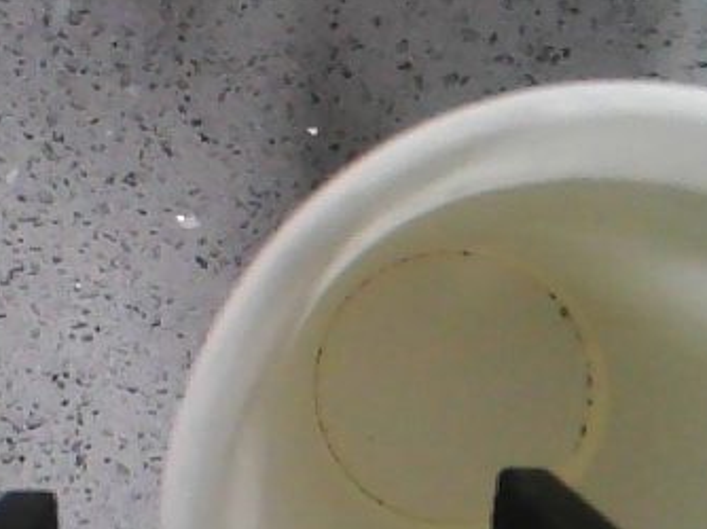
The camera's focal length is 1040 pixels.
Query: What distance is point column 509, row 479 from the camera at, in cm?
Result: It's about 11.6 cm away.
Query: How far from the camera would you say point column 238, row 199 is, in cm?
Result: It's about 22.7 cm away.
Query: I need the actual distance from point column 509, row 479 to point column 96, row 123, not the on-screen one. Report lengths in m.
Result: I get 0.144 m.
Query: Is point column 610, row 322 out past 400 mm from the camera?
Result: nope
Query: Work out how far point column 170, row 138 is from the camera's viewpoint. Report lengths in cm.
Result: 22.7 cm, roughly.
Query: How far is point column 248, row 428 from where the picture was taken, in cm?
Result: Around 11.1 cm.
